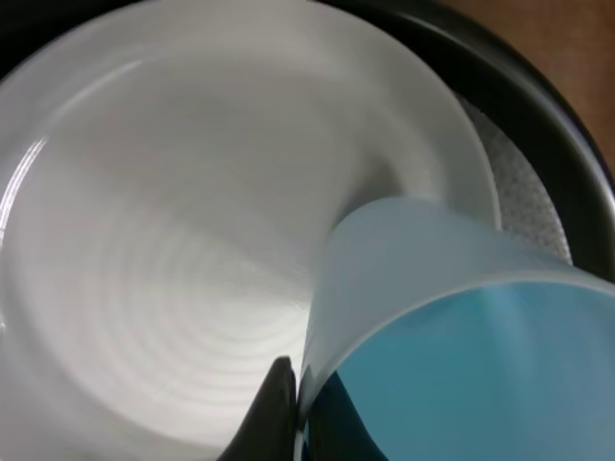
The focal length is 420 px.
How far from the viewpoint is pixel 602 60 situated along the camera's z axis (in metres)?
0.18

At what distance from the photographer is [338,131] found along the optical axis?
14.9cm

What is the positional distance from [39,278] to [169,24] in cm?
8.9

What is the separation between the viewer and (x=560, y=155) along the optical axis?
6.60 inches

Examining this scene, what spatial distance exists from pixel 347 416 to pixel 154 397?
0.12 metres

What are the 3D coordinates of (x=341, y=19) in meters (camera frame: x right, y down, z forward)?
(0.010, -0.062, 0.122)

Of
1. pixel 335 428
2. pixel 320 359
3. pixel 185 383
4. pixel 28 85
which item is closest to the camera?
pixel 335 428

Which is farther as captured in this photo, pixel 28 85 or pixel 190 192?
pixel 190 192

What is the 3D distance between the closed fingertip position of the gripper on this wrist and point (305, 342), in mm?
76

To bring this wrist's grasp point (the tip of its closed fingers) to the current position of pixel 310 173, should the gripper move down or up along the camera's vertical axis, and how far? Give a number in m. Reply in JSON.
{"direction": "up", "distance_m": 0.055}

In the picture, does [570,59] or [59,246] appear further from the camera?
[570,59]

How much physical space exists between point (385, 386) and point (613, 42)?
0.588 ft

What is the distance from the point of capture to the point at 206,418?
16.5 centimetres

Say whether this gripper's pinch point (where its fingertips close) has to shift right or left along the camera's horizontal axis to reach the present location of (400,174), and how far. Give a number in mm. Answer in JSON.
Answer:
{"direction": "right", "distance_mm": 36}

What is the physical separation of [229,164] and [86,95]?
0.05 m

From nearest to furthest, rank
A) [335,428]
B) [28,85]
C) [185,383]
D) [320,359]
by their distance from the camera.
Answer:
1. [335,428]
2. [320,359]
3. [28,85]
4. [185,383]

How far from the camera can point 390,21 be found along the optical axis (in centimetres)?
13.0

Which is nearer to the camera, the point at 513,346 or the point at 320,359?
the point at 320,359

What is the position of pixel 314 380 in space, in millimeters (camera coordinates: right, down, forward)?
(1, 29, 79)

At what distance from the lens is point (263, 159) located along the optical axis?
14.6cm

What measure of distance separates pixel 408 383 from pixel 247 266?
0.07 metres

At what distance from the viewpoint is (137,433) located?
0.16 metres

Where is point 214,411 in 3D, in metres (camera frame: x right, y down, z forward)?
(-0.037, 0.073, 0.166)

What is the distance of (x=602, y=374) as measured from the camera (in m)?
0.11

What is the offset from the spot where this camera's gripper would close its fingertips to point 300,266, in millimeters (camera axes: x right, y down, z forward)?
(-2, -20, 65)

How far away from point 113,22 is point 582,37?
0.18 metres

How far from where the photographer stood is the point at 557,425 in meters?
0.12
